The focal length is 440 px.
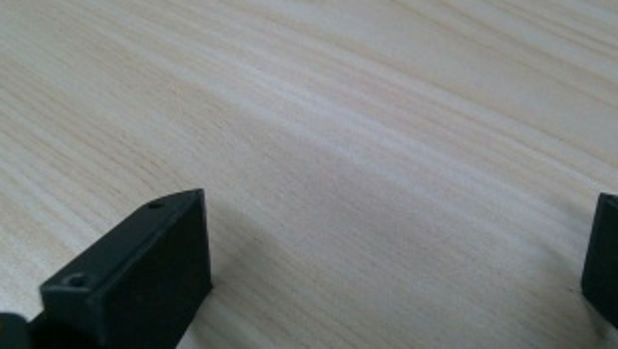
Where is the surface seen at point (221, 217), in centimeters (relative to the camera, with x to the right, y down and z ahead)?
(-2.1, 1.1, 11.1)

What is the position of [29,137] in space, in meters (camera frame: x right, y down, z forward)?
(-0.076, -0.010, 0.127)

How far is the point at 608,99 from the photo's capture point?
0.386ft

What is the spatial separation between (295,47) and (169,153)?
5.0 cm

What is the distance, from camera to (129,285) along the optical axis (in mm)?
64

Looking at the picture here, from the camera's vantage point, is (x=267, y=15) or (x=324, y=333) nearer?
(x=324, y=333)

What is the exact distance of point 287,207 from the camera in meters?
0.110

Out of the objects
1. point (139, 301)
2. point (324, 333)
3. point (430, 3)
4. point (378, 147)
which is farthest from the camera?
point (430, 3)

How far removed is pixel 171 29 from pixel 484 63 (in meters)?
0.099

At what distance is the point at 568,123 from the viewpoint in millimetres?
115

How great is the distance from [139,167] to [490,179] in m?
0.092

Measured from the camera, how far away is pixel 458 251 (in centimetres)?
10.1

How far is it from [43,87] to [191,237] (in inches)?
3.44

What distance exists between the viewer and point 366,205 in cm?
10.9

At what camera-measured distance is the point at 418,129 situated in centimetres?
11.8

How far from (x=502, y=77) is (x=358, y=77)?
1.69 inches

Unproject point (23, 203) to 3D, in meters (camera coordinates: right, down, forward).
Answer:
(-0.072, 0.007, 0.117)

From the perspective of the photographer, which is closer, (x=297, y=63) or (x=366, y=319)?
(x=366, y=319)

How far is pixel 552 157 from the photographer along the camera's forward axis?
4.35 inches

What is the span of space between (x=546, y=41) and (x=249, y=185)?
0.333ft

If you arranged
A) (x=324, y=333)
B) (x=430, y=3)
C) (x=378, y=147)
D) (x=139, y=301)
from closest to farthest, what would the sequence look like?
(x=139, y=301) < (x=324, y=333) < (x=378, y=147) < (x=430, y=3)

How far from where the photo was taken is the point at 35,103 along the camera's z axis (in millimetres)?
133

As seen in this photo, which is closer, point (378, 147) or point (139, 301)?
point (139, 301)
